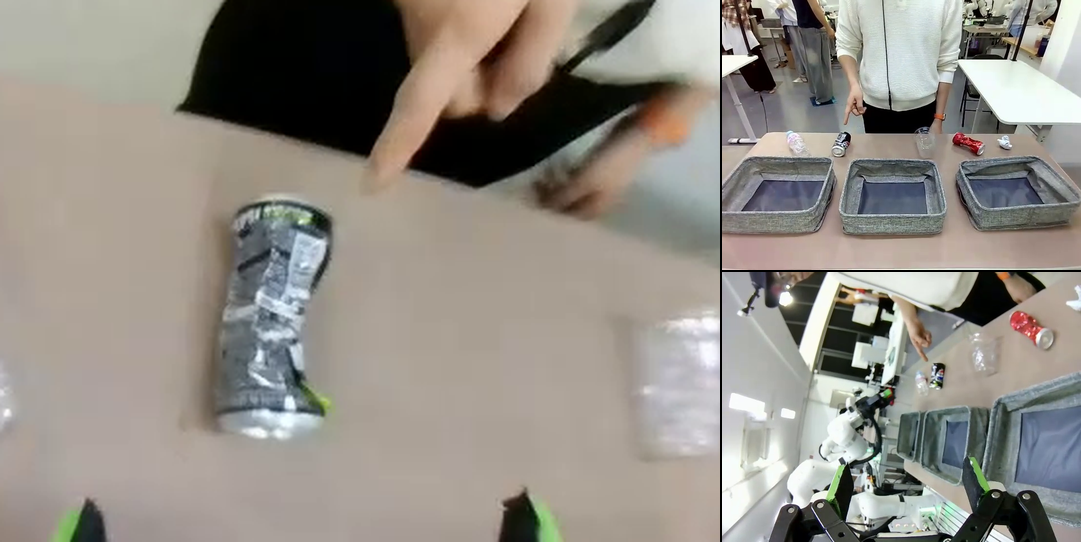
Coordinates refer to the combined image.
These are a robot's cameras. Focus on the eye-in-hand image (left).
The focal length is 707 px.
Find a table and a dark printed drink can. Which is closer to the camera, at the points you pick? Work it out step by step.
Table: pixel (449, 382), depth ≈ 41.4 cm
Dark printed drink can: pixel (274, 319), depth ≈ 32.9 cm
Comparison: 32.9 < 41.4
Closer to the camera: dark printed drink can
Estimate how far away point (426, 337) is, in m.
0.416
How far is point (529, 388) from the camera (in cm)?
44.3
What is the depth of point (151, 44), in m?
1.399
